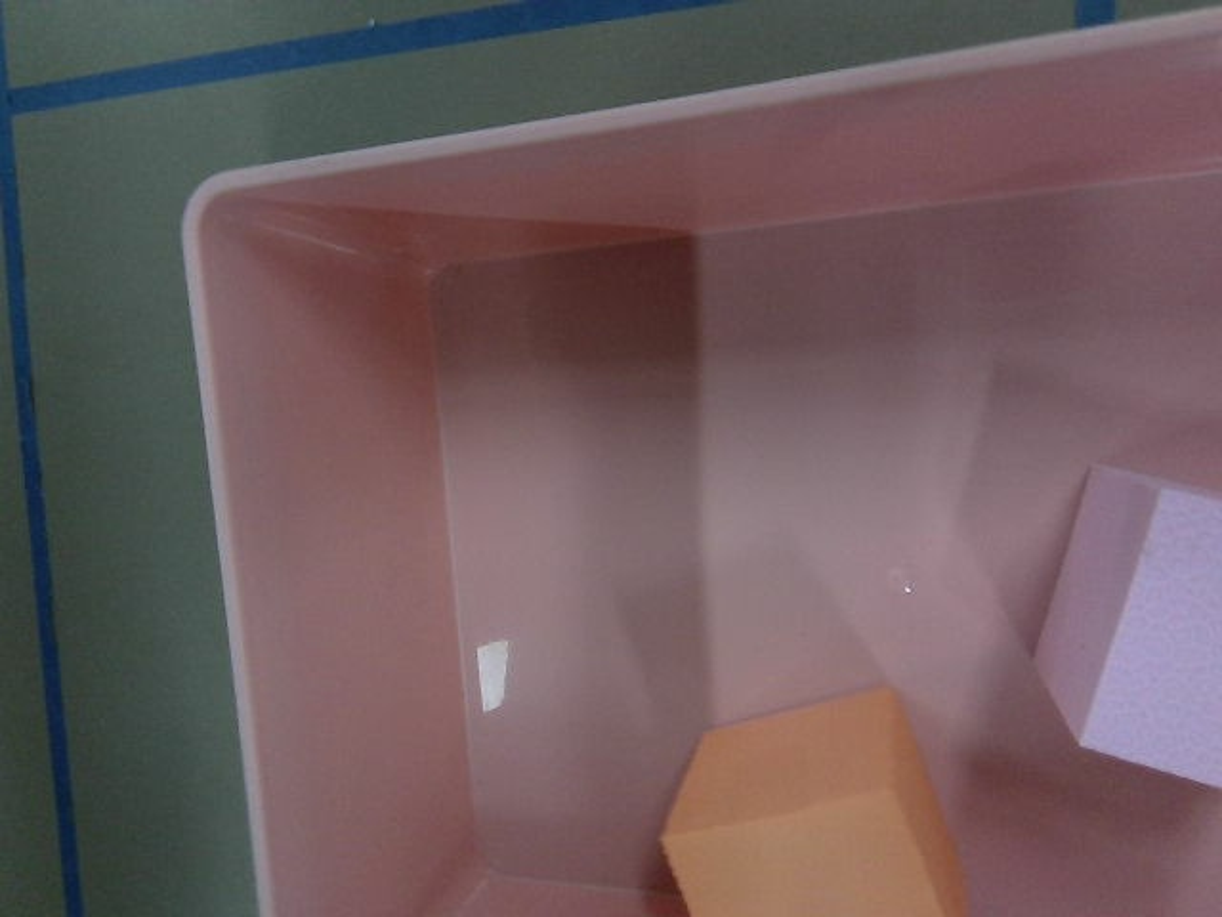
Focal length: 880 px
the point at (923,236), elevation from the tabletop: 0.000 metres
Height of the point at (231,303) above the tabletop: 0.089 metres
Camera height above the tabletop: 0.278 metres
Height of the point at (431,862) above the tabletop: 0.029 metres
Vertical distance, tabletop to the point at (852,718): 0.016 metres
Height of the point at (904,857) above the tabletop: 0.058 metres
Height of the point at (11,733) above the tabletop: 0.000 metres
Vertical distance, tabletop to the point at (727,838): 0.058 metres
